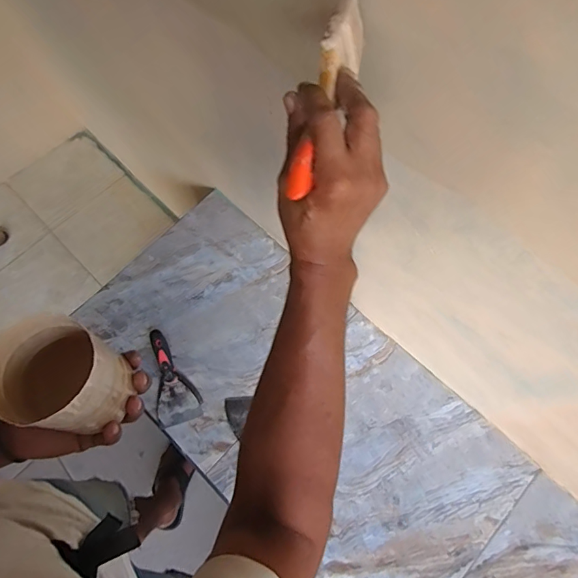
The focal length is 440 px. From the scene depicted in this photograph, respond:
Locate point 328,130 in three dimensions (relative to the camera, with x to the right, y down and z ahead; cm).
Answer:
(2.8, -11.1, 31.1)

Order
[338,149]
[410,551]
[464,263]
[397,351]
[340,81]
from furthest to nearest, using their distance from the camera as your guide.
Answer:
[397,351], [410,551], [464,263], [340,81], [338,149]

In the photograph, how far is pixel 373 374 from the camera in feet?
3.197

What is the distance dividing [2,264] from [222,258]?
1.053 meters

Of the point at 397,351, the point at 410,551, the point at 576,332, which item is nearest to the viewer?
the point at 576,332

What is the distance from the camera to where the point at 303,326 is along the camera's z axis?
0.367 meters

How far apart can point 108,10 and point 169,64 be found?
244 mm

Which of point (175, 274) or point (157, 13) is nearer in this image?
point (175, 274)

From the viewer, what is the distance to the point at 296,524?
13.43 inches

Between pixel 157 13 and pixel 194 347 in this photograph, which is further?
pixel 157 13

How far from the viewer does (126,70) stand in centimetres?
163.1

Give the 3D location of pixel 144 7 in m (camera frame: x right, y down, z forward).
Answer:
(-0.475, -0.926, 1.462)

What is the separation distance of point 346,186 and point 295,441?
7.85 inches

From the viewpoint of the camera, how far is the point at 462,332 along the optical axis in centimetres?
72.8

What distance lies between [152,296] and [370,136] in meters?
0.826

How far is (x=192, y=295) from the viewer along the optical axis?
3.438ft

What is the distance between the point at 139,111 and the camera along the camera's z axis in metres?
1.741

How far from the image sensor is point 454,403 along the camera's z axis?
3.145ft

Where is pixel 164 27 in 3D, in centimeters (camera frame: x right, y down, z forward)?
(-42.5, -89.3, 152.0)

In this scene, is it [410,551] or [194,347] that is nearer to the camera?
[410,551]

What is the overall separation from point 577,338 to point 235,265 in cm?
72.9

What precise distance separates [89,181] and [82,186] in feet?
0.116

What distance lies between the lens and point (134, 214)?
1.808 meters
